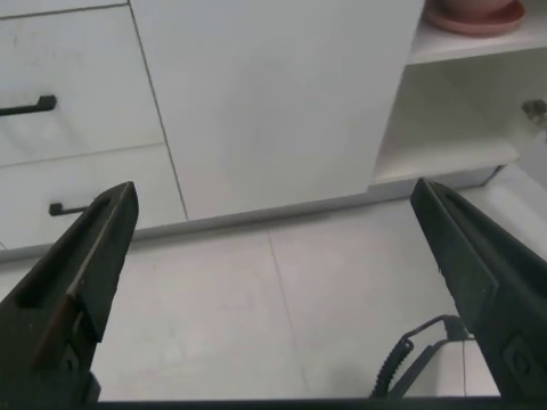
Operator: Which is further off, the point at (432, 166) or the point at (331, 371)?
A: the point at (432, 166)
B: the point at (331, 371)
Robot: A: the point at (432, 166)
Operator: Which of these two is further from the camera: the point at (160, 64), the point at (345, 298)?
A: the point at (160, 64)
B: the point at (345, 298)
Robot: B: the point at (345, 298)
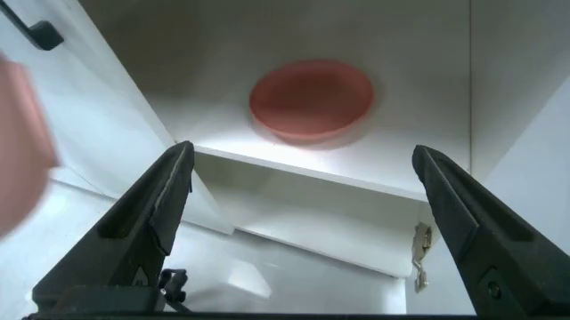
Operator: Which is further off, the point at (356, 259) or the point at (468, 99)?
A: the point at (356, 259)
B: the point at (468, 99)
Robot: A: the point at (356, 259)
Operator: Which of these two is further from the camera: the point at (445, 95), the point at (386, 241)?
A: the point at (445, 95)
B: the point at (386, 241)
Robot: B: the point at (386, 241)
